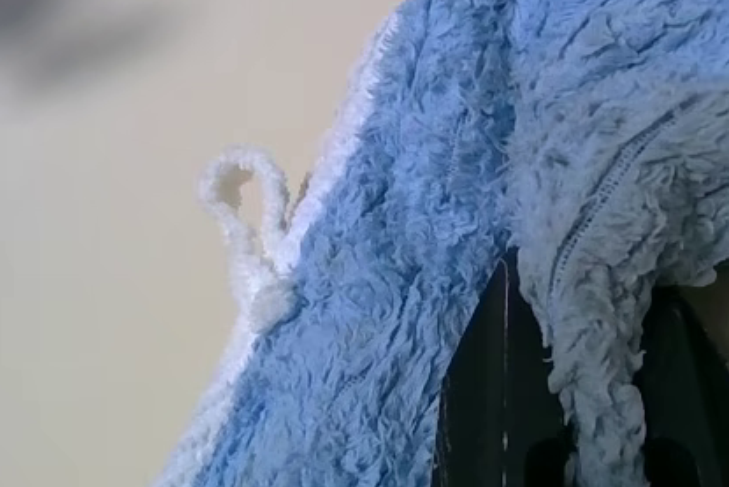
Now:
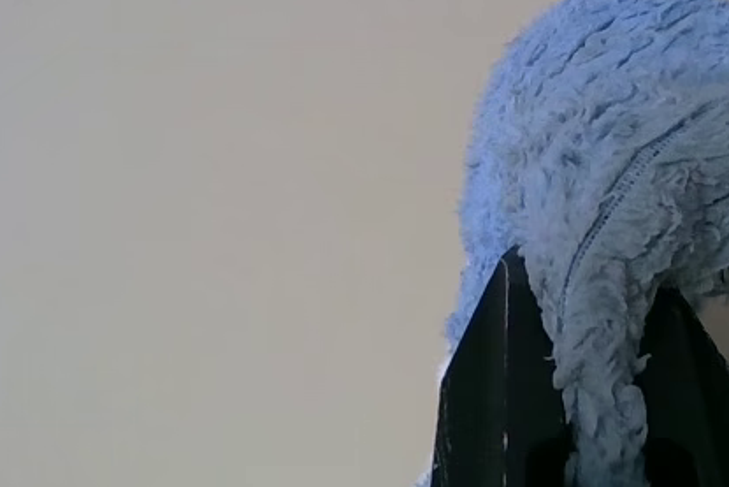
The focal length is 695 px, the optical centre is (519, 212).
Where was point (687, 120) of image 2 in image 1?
moved
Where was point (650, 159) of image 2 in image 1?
moved
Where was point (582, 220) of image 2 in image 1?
moved
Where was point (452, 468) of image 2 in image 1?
on the gripper
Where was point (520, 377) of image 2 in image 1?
on the gripper
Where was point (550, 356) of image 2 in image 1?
on the gripper
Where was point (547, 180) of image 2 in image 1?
moved
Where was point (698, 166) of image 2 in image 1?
moved
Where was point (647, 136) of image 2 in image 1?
moved
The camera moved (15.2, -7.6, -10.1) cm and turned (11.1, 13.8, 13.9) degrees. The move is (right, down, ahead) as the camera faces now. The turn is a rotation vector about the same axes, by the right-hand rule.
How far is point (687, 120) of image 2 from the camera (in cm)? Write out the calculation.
In image 1: it moved, so can't triangulate
Estimated depth ~ 10.6 cm
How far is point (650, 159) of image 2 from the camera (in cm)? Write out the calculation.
In image 1: it moved, so can't triangulate
Estimated depth ~ 10.4 cm
